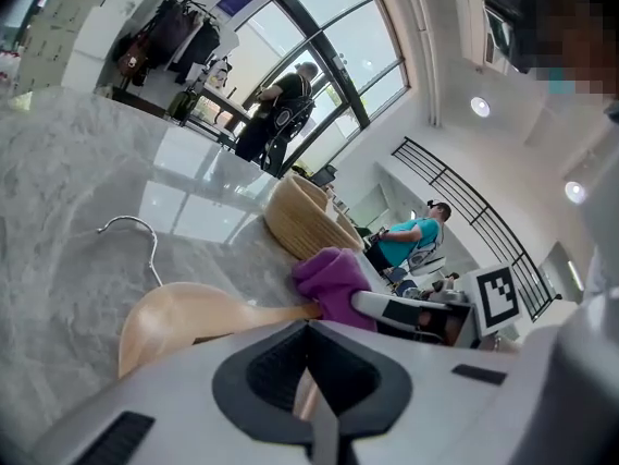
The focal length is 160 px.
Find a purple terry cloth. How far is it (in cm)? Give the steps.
Location: (330, 277)
Opposite edges: (319, 305), (366, 280)
Size in pixels = sqrt((366 - 319)^2 + (305 - 280)^2) = 53 px
Real size ≈ 6.7 cm
Distance from the camera = focal length * real size / size in pixels = 160 * 6.7 / 53 = 20.2 cm
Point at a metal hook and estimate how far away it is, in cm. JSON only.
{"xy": [150, 264], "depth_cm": 10.3}
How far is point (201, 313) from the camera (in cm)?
10.6
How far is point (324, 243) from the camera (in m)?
0.27
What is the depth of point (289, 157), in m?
3.52
